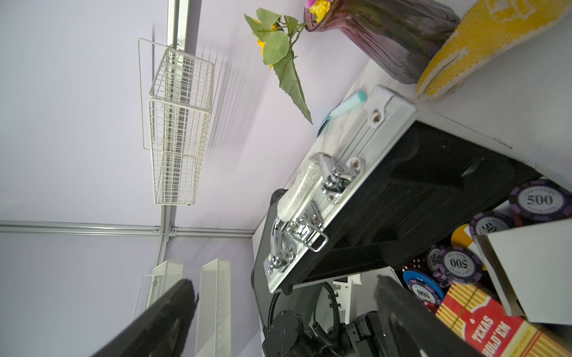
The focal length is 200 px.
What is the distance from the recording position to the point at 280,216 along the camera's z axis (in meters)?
0.174

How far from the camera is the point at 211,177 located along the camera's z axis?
0.703m

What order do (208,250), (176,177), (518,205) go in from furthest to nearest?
1. (208,250)
2. (176,177)
3. (518,205)

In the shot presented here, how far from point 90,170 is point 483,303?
874mm

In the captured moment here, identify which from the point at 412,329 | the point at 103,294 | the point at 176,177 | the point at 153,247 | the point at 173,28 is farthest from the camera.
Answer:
the point at 153,247

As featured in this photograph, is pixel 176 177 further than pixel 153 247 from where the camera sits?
No

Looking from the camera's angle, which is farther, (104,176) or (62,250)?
(62,250)

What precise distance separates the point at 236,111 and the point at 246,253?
0.691 meters

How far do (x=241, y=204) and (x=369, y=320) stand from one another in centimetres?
63.7

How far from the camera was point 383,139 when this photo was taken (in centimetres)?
11.2

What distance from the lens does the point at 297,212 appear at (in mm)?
164

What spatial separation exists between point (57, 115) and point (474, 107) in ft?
2.634

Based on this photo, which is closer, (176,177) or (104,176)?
(176,177)

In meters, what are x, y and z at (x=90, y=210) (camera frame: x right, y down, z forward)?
(-0.689, 0.118, 0.714)

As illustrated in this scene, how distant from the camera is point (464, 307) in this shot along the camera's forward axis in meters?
0.217

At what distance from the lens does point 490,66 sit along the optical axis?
262mm

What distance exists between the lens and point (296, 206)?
0.163 m

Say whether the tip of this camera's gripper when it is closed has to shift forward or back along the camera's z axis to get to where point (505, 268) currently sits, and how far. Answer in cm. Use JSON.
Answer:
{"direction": "forward", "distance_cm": 9.2}

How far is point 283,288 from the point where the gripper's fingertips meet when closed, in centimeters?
10.4

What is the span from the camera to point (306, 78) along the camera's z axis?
1.601 ft

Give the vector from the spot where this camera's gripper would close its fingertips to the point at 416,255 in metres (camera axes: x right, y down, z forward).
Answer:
(0.165, 0.043, 0.153)

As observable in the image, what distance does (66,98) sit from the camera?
437 millimetres

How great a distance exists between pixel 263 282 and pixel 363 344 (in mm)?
339

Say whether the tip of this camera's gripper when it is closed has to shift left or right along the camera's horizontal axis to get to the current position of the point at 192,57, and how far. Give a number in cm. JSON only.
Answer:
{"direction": "left", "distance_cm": 17.5}

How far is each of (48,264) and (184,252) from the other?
1.372ft

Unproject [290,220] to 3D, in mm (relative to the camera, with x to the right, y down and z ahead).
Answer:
(7, 36, 169)

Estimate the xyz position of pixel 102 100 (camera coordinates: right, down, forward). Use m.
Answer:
(-0.406, -0.157, 0.451)
